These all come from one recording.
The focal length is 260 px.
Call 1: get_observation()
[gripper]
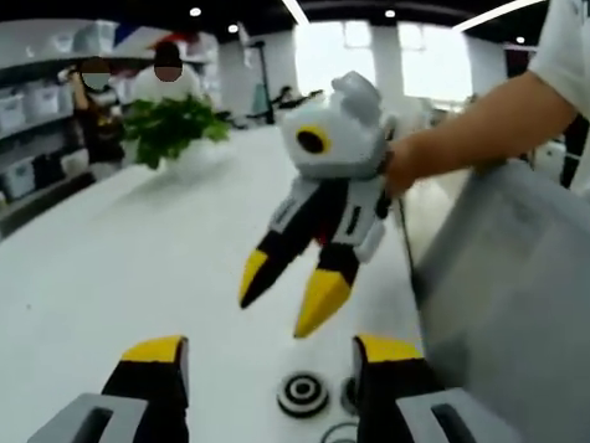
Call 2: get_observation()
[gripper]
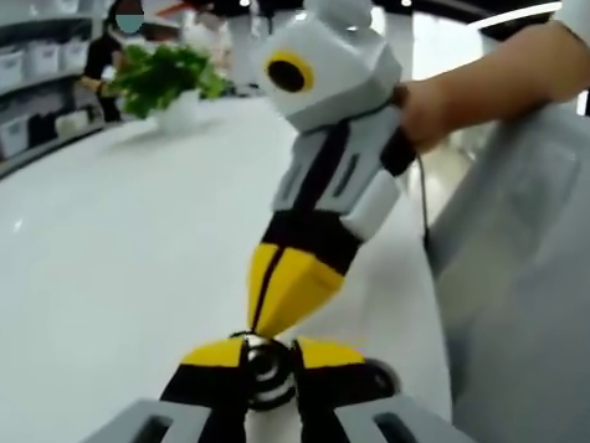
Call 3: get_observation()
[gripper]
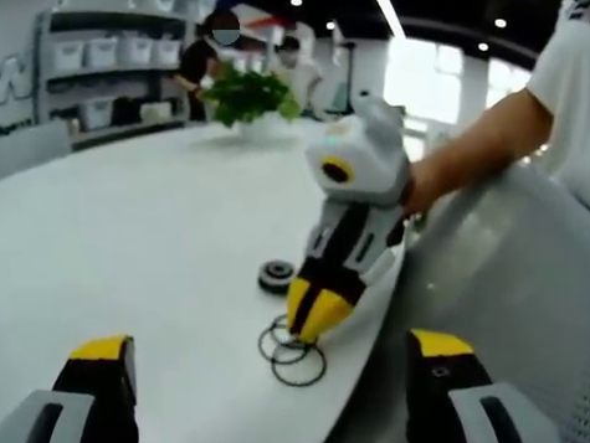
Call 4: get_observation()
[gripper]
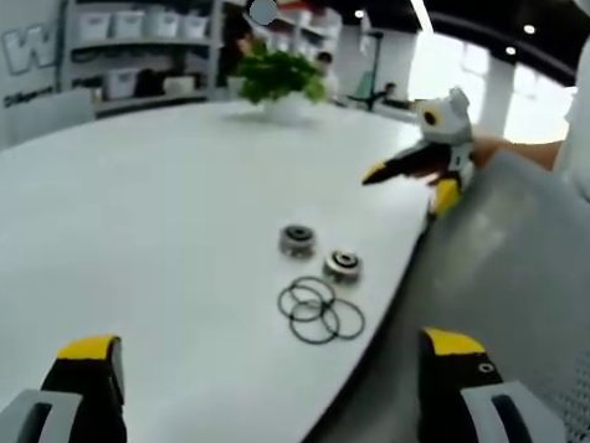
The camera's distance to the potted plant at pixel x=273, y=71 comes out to eighty centimetres.
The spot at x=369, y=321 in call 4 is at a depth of twenty-three centimetres.
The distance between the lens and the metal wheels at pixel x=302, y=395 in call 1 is eighteen centimetres.
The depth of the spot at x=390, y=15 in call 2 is three hundred sixty-two centimetres.
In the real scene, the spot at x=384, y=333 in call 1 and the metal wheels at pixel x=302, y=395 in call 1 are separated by twelve centimetres, point to point.
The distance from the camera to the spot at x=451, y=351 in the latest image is eight centimetres.
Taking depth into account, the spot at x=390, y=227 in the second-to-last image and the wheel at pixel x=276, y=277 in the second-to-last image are thirteen centimetres apart.
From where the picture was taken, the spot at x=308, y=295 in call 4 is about twenty-five centimetres away.
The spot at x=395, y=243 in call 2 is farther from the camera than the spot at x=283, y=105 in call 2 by eleven centimetres.
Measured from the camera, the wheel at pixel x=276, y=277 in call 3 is twenty-seven centimetres away.
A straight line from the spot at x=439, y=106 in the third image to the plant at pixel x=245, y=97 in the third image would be four hundred sixty-eight centimetres long.
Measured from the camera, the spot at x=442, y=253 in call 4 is thirty-one centimetres away.
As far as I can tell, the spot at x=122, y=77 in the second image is fifty-five centimetres from the camera.
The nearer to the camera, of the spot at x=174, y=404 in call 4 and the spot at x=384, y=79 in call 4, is the spot at x=174, y=404 in call 4.
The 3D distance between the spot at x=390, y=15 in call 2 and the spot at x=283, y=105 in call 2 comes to five hundred forty-seven centimetres.
